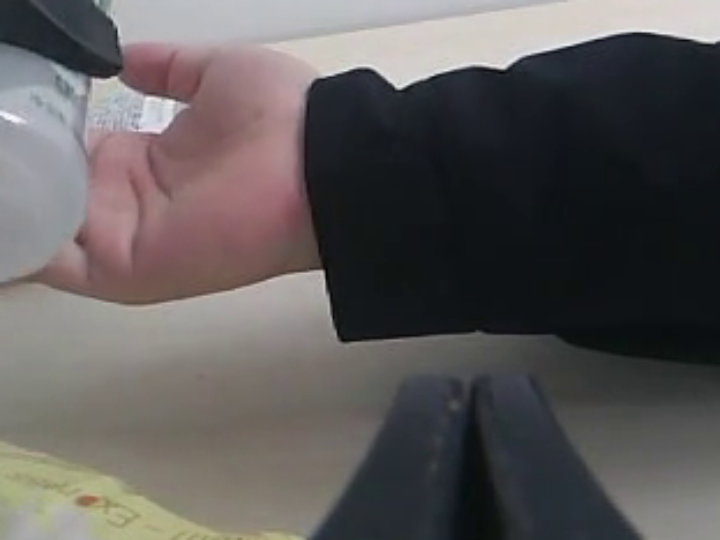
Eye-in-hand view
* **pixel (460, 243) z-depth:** 327 mm
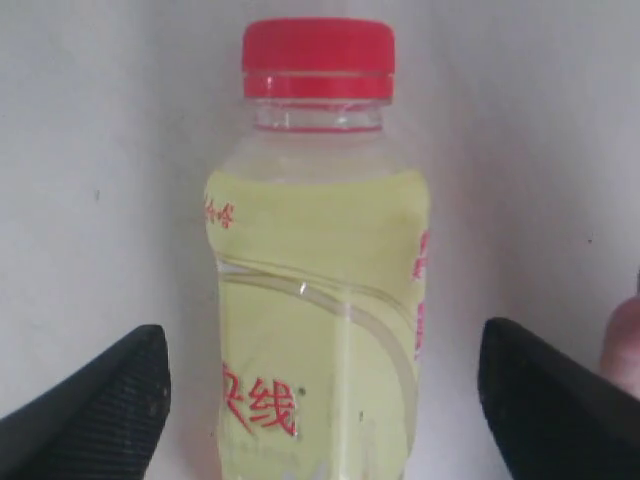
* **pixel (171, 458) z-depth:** 199 mm
